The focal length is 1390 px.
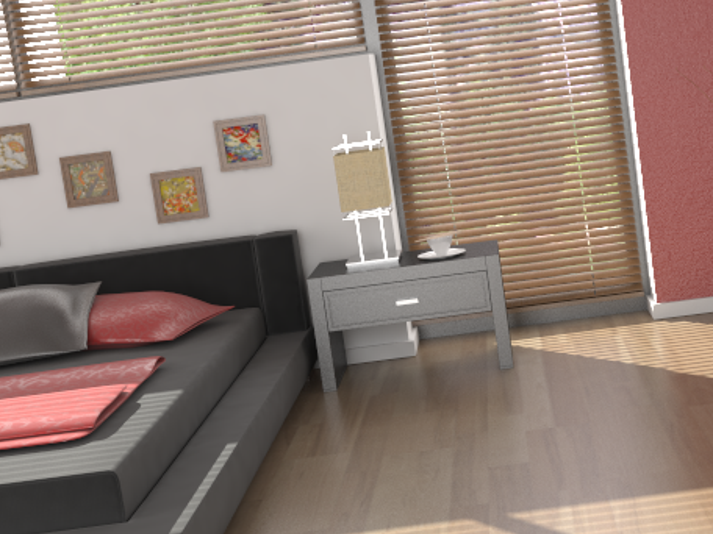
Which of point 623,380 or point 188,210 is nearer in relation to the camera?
point 623,380

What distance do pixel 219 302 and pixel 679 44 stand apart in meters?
2.05

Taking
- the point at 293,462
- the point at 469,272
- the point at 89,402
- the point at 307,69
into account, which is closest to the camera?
the point at 89,402

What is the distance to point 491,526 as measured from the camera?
11.1 ft

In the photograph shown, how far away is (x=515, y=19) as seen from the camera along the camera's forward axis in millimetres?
5554

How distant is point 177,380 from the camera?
418cm

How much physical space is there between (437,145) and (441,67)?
0.32 m

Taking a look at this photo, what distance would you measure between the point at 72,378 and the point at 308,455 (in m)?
0.74

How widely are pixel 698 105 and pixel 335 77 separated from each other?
143 cm

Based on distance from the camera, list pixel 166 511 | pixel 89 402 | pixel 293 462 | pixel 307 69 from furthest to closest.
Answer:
pixel 307 69
pixel 293 462
pixel 89 402
pixel 166 511

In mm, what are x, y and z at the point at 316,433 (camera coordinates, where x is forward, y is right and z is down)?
(4552, -126, 539)

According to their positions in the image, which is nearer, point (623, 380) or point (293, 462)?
point (293, 462)

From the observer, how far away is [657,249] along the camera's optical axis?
5463 millimetres

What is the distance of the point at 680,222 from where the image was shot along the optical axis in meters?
5.44

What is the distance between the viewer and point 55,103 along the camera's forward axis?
5.49 metres

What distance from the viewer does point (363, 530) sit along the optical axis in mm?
3530

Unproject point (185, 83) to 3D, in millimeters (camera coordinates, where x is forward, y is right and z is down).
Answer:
(5430, -657, -712)

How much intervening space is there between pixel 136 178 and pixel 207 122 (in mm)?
355

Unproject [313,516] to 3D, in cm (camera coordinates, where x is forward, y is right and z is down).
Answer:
(371, -11, 66)

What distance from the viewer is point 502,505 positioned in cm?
355

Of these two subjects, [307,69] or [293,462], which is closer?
[293,462]

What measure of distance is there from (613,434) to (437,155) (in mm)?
1947

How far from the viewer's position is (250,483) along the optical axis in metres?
4.11
